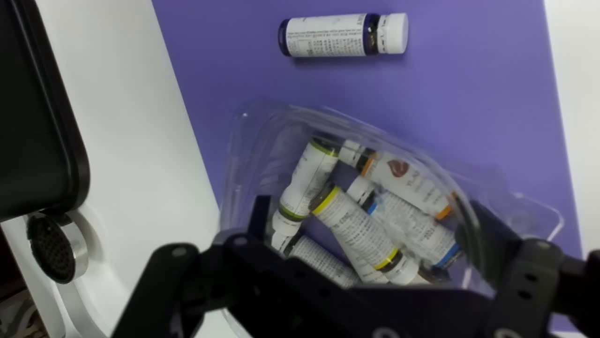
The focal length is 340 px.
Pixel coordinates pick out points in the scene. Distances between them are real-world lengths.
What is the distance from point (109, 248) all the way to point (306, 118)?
31.5 centimetres

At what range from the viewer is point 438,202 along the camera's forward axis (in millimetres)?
205

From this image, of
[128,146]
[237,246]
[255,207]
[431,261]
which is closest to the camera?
[237,246]

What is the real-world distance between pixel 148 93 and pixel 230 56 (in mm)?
101

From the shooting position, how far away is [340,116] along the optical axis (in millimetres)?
243

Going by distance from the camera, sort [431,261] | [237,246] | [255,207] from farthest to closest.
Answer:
[431,261] → [255,207] → [237,246]

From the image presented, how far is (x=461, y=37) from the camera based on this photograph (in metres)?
0.199

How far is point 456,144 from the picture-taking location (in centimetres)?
21.5

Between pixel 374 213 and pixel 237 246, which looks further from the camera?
pixel 374 213

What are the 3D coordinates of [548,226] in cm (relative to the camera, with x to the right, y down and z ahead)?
(14.7, 3.3, 20.5)

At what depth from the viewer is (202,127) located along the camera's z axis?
0.301 meters

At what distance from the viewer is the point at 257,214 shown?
5.35 inches

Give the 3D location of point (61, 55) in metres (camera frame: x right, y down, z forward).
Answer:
(-0.250, -0.120, 0.358)

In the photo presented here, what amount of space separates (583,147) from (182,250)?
0.694 ft

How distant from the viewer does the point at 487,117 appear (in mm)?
204

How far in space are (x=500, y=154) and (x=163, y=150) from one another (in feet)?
0.923

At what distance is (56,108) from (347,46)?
0.329m

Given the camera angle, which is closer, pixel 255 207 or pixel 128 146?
pixel 255 207

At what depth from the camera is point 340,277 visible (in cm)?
25.5

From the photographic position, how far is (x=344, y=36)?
0.203m

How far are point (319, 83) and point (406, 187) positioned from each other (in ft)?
0.309

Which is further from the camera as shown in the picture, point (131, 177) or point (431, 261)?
point (131, 177)

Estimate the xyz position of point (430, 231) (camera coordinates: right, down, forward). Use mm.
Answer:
(80, 38, 214)
